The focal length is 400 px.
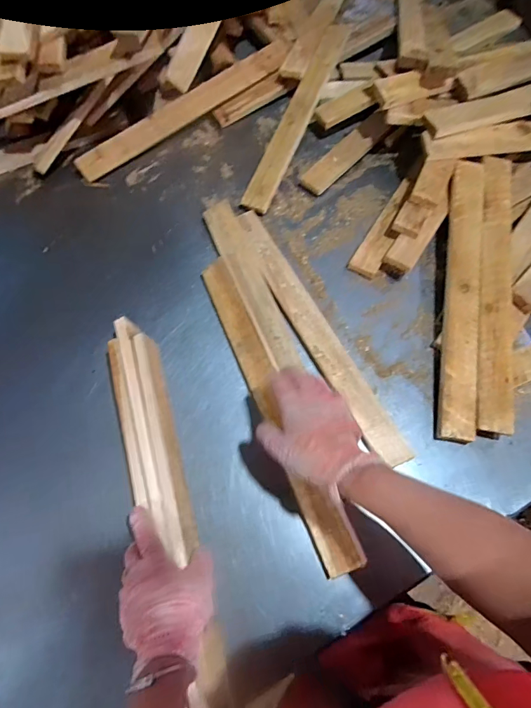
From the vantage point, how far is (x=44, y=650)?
493 millimetres

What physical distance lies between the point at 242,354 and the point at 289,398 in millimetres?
170

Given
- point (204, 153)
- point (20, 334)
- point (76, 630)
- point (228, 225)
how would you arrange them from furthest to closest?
point (204, 153) → point (228, 225) → point (20, 334) → point (76, 630)

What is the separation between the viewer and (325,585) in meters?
0.523

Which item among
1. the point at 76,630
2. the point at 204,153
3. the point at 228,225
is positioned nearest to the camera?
the point at 76,630

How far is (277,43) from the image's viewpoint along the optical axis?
0.894 m

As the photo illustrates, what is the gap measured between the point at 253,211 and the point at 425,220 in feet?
1.007

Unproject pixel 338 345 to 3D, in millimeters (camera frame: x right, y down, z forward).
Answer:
(115, -14, 638)

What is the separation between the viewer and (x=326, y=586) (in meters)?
0.523

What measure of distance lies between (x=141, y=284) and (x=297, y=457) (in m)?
0.427

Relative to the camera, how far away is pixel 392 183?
80.9cm

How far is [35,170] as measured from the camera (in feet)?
2.563

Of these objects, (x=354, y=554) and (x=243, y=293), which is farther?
(x=243, y=293)

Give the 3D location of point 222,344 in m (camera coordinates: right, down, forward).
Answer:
(-0.069, -0.015, 0.652)

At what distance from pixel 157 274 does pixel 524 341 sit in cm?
63.2

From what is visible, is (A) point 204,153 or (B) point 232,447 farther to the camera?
(A) point 204,153

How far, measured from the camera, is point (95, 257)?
28.11 inches

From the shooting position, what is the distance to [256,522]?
1.815ft

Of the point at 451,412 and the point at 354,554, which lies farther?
the point at 451,412

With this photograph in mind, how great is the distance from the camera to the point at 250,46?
3.143ft

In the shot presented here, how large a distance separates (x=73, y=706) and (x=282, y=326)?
54.8 cm

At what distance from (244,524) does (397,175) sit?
71.6 cm

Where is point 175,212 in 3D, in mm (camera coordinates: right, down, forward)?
(-170, -268, 762)
